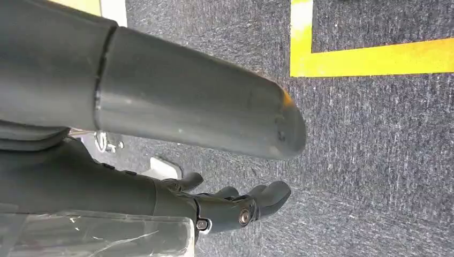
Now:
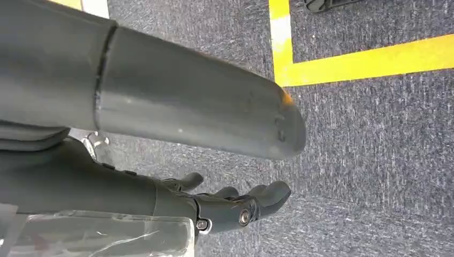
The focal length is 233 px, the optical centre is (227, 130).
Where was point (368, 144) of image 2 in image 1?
[381, 143]
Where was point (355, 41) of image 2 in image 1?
[381, 34]
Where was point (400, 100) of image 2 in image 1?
[421, 101]
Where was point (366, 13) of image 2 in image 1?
[397, 4]
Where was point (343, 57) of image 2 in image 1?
[366, 50]
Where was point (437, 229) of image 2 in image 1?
[442, 235]
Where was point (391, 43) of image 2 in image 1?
[420, 38]
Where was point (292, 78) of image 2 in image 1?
[308, 68]
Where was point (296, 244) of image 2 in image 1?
[297, 235]
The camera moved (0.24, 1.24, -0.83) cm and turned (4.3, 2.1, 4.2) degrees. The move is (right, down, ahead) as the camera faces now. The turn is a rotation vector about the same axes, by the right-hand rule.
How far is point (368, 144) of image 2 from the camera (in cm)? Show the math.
Match in image 1: (381, 143)
Lens distortion: small
Without the rotation = (381, 143) rotated by (-4.3, -2.1, -4.2) degrees = (371, 149)
Shift in y = 149 - 144 = 5 px, too small to triangulate
Estimated depth ~ 54.0 cm
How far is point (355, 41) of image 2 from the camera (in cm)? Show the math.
Match in image 1: (381, 34)
Lens distortion: small
Without the rotation = (381, 34) rotated by (-4.3, -2.1, -4.2) degrees = (359, 46)
Shift in y = 46 - 41 = 5 px, too small to triangulate
Estimated depth ~ 52.0 cm
